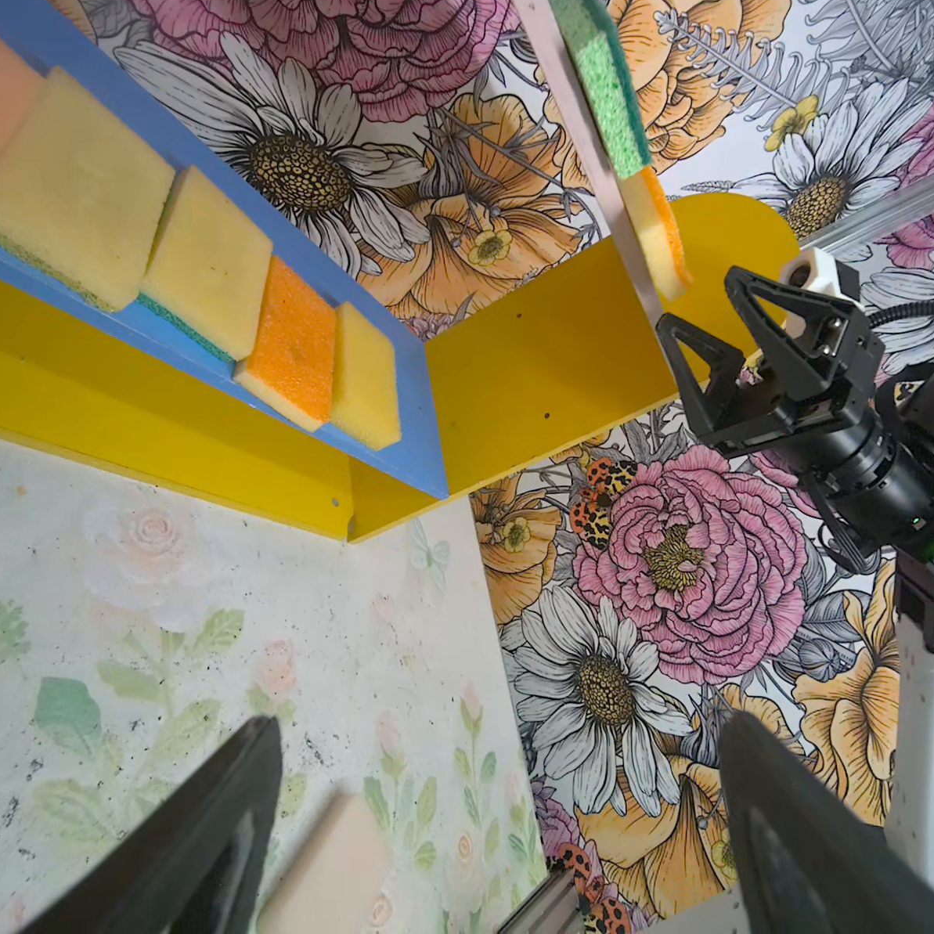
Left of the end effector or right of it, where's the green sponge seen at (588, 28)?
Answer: right
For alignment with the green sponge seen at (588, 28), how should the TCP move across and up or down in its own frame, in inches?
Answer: right 1.5 / up 5.3
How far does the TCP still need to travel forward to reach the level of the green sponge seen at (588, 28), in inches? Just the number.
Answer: 8.2
